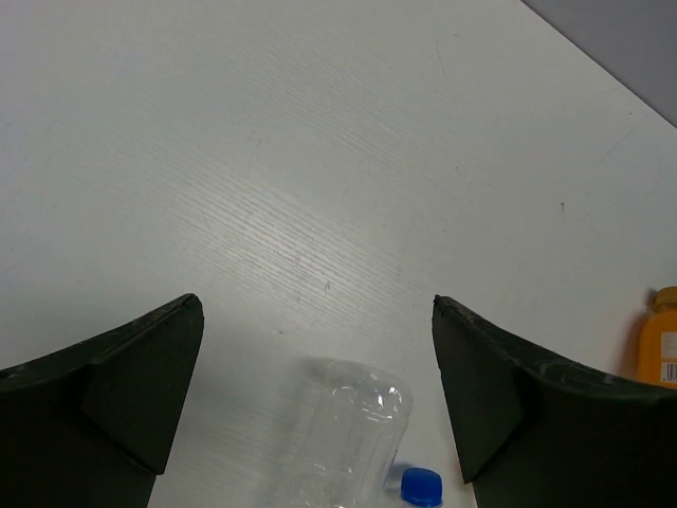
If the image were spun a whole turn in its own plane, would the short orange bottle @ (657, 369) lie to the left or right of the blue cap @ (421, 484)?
Right.

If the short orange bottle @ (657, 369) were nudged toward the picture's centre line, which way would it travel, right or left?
Left.

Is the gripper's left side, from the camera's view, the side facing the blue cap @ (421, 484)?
No.

